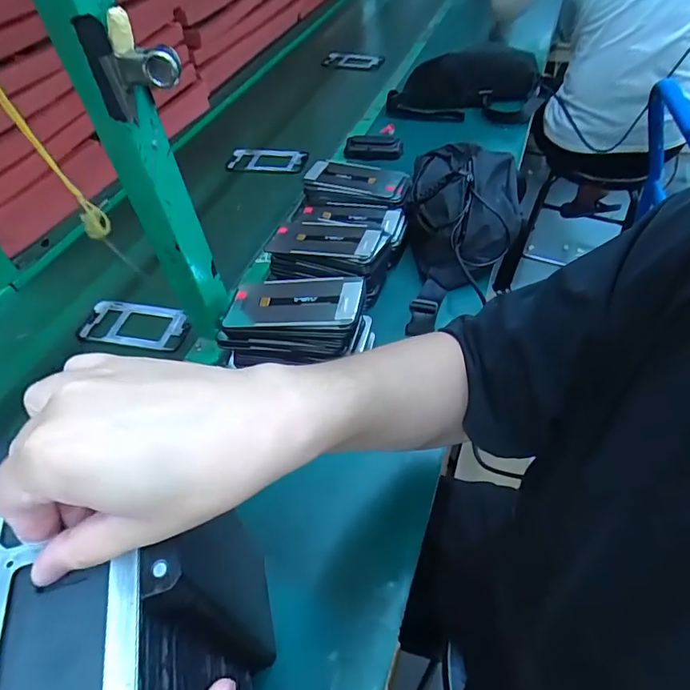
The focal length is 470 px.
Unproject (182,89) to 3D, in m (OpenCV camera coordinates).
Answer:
(-0.356, -0.558, 1.036)

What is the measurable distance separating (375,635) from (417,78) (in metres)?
1.046

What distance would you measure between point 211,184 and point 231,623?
77.2cm

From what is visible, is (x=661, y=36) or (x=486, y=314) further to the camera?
(x=661, y=36)

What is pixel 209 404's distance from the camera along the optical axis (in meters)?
0.198

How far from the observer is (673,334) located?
9.77 inches

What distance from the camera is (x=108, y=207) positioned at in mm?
694

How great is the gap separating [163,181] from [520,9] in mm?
1322

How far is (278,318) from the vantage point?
0.516 metres

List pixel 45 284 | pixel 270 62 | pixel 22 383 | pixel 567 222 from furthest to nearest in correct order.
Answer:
pixel 567 222, pixel 270 62, pixel 45 284, pixel 22 383

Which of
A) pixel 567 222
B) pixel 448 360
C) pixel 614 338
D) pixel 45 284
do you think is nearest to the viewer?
pixel 614 338

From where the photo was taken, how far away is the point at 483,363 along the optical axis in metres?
0.341

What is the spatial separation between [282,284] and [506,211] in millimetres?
322

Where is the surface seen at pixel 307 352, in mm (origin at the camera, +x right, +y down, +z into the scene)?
(-41, 8, 528)

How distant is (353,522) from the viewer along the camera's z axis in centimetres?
46.2

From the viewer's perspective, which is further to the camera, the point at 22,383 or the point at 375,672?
the point at 22,383

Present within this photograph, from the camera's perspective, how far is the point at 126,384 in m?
0.202

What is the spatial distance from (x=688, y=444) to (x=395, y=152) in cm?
80.9

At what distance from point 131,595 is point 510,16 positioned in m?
1.581

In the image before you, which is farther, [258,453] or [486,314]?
[486,314]

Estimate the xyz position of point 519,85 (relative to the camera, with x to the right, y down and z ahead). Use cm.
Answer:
(37.4, -55.7, 101.7)

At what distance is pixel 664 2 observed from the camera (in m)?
1.063

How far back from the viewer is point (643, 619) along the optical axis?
9.46 inches
